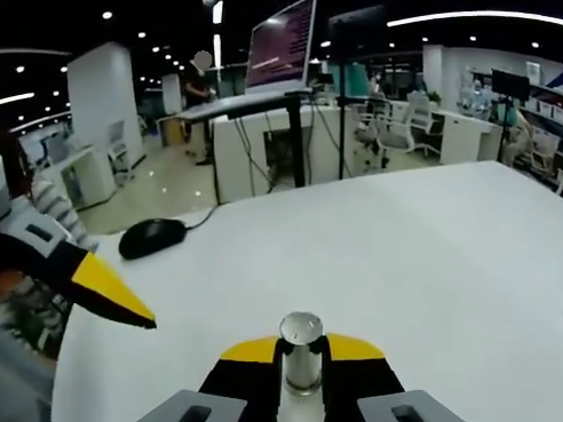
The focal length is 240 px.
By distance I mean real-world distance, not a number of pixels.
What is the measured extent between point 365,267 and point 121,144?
394.0 cm

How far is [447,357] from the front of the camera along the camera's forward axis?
137 millimetres

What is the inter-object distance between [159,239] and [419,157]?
3699mm

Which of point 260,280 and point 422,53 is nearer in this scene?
point 260,280

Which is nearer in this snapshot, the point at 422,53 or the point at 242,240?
the point at 242,240

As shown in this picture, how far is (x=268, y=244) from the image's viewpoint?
304 millimetres

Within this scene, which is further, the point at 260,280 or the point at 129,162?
the point at 129,162

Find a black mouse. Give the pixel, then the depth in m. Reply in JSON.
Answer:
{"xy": [152, 237], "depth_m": 0.309}

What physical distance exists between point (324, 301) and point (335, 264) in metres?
0.055

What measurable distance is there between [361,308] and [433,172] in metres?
0.458

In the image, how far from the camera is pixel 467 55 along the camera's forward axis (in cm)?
336.3

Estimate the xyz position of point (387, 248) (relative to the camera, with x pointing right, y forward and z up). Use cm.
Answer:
(12.9, 27.4, -4.5)

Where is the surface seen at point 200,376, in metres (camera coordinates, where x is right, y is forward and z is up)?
(-0.066, 0.151, -0.129)

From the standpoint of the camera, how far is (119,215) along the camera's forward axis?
2260 millimetres

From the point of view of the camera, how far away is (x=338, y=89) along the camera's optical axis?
62.30 inches

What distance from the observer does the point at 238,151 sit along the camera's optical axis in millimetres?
1868

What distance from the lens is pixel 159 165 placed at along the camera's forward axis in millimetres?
3878

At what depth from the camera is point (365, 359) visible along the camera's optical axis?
74 mm
